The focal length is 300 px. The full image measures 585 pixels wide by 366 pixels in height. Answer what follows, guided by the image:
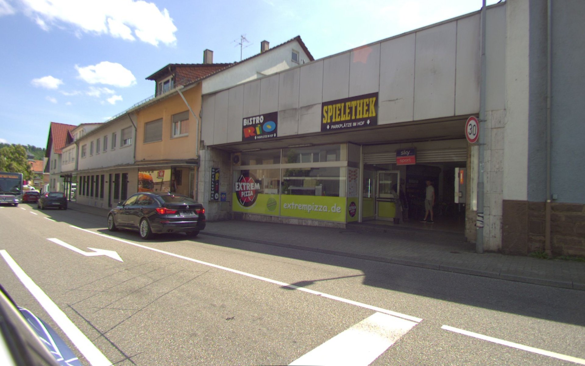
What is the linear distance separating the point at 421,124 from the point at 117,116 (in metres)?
22.1

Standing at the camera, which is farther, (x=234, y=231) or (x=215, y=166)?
(x=215, y=166)

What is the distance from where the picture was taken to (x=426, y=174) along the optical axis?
17.5m

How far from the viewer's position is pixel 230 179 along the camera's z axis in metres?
15.7

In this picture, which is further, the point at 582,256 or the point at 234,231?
the point at 234,231

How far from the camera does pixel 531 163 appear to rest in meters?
6.75

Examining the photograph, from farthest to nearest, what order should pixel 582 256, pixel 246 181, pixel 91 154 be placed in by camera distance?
pixel 91 154 → pixel 246 181 → pixel 582 256

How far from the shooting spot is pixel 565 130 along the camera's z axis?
642 cm

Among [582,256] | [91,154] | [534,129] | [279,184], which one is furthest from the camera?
[91,154]

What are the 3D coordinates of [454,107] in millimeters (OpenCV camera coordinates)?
(4268, -1860, 7809)

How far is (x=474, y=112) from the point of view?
7.50 metres

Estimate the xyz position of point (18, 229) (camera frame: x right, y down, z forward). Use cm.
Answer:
(-1039, 177, 1172)

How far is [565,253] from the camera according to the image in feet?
20.7

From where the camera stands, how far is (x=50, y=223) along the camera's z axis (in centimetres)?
1468

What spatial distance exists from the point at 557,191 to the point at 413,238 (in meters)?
3.67

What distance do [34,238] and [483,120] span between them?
12886mm

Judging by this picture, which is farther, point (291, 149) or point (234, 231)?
point (291, 149)

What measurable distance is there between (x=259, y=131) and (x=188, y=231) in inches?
202

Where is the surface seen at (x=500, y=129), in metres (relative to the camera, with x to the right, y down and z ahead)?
(4.96, -1.20, 7.09)

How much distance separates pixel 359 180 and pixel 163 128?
12032mm

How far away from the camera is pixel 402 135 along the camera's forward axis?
993cm

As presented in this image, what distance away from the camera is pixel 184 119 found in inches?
645

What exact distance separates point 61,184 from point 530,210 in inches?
2174
